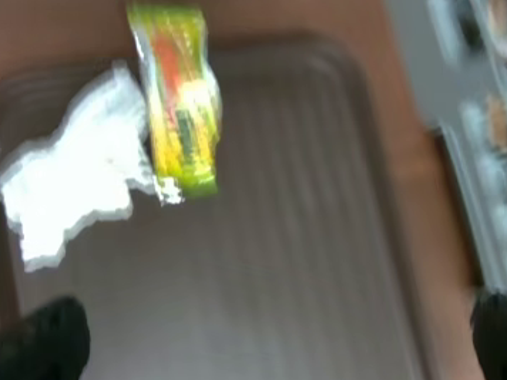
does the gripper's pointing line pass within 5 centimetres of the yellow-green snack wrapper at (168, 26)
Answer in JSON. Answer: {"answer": false}
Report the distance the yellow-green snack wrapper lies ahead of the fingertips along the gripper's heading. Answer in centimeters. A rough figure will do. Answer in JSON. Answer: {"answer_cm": 26}
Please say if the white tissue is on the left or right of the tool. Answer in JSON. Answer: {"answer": "left"}
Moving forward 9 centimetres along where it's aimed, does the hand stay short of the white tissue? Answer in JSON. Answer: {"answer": true}
